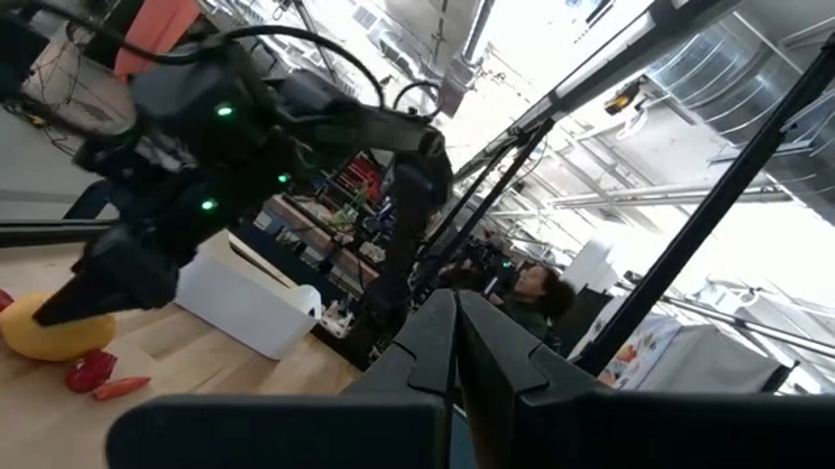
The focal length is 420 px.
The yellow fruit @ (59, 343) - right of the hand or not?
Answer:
No.
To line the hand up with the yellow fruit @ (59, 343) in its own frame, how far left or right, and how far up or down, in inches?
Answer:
left 11.3 / down 5.1
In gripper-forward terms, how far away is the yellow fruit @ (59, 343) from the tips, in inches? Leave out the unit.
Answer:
6.9
